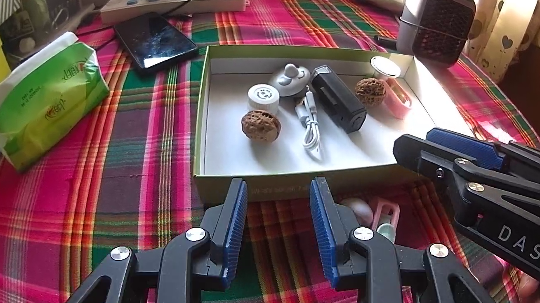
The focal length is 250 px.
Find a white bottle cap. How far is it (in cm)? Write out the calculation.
Pixel: (262, 96)
Edges: (247, 94), (279, 101)
Apparent span = sqrt((279 - 247)^2 + (101 - 94)^2) = 33 px
Actual span: about 2.7 cm
Distance from the camera = focal length * actual span / apparent span = 250 * 2.7 / 33 = 20.5 cm
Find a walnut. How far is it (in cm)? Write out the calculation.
Pixel: (260, 126)
Edges: (241, 122), (280, 129)
Apparent span = sqrt((280 - 241)^2 + (129 - 122)^2) = 40 px
Actual span: about 2.9 cm
Distance from the camera = focal length * actual span / apparent span = 250 * 2.9 / 40 = 18.1 cm
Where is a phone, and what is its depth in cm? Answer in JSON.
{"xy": [155, 46], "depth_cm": 27.3}
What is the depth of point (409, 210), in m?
0.172
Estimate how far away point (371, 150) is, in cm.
21.0
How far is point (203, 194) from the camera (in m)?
0.149
